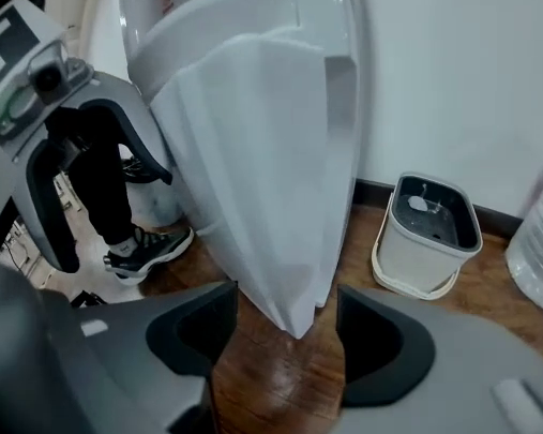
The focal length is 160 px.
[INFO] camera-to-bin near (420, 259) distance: 0.191 meters
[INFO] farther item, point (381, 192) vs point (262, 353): point (381, 192)
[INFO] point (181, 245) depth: 0.452 meters
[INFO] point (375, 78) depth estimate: 0.273 meters
